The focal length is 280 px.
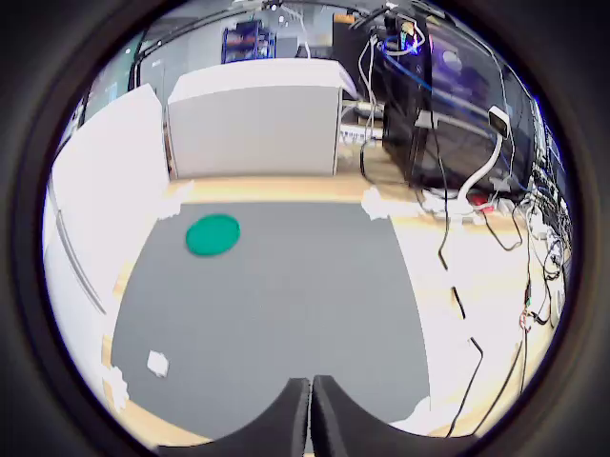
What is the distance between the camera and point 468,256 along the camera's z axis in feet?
1.15

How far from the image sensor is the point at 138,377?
0.19 m

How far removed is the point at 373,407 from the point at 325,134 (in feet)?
1.42

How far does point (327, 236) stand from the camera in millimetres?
376

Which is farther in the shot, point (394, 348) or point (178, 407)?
point (394, 348)

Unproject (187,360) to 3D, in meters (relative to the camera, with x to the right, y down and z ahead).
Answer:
(-0.129, 0.134, 0.227)

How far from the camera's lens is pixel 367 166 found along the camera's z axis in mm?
545

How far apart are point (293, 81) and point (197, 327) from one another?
0.40 m

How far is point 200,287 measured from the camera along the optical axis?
303 millimetres

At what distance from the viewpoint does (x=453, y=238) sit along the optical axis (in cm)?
37.9

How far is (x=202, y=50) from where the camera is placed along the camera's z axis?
2.81 metres

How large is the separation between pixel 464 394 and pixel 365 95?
629 mm

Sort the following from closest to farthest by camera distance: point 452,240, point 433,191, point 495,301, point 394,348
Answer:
1. point 394,348
2. point 495,301
3. point 452,240
4. point 433,191

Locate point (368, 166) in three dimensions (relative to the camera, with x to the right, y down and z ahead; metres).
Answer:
(0.128, -0.148, 0.545)

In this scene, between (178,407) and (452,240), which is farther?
(452,240)

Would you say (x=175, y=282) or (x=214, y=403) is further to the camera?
(x=175, y=282)

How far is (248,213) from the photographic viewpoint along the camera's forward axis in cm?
41.2

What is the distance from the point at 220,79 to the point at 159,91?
11.866ft

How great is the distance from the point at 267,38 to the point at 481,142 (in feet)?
13.19

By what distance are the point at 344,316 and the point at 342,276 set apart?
0.186ft

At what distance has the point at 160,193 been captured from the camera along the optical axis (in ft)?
1.50

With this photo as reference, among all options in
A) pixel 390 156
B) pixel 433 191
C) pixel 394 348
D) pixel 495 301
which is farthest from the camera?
pixel 390 156

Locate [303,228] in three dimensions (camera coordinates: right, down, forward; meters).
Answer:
(-0.006, -0.011, 0.388)
